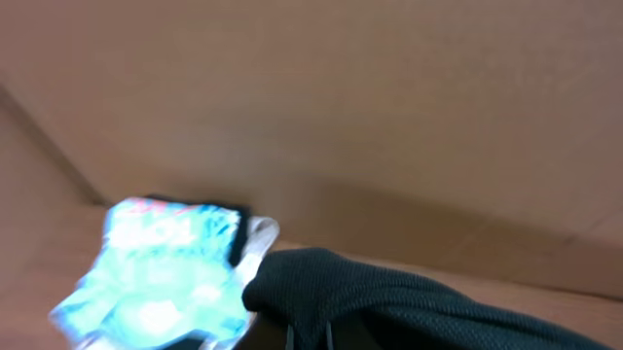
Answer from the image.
Operator: Depth-wise, which is further back, the surface at <580, 313> or the surface at <351, 160>?
Robot: The surface at <580, 313>
Operator: distance from the surface at <18, 147> to the surface at <580, 313>?
Robot: 106.8 centimetres
Operator: I want to know how far the surface at <599, 136> is from the camera.
Robot: 33.0 centimetres
Operator: checking depth order, the surface at <278, 191> or the surface at <361, 152> nearer the camera?
Robot: The surface at <361, 152>
